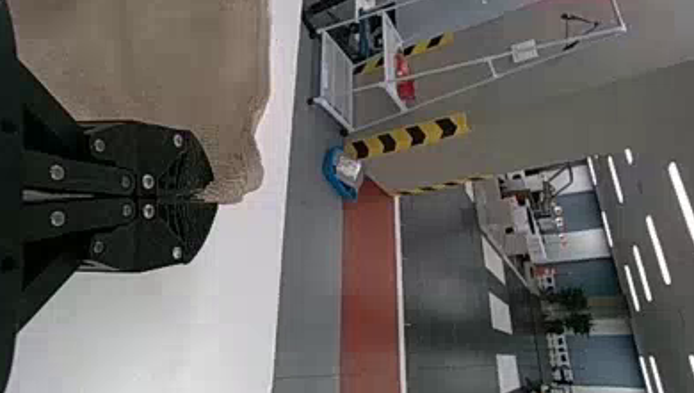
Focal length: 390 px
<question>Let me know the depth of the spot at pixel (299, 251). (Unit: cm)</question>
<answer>194 cm.</answer>
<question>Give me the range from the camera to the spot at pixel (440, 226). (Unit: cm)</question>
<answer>That's 437 cm.</answer>
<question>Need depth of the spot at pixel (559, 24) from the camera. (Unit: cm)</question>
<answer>Depth: 210 cm.</answer>
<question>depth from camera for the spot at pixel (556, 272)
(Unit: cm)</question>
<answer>Roughly 1313 cm from the viewpoint.</answer>
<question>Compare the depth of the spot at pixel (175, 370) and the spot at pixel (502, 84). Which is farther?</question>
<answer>Looks like the spot at pixel (502, 84).</answer>
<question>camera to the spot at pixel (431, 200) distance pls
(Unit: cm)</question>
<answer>Roughly 425 cm from the viewpoint.</answer>
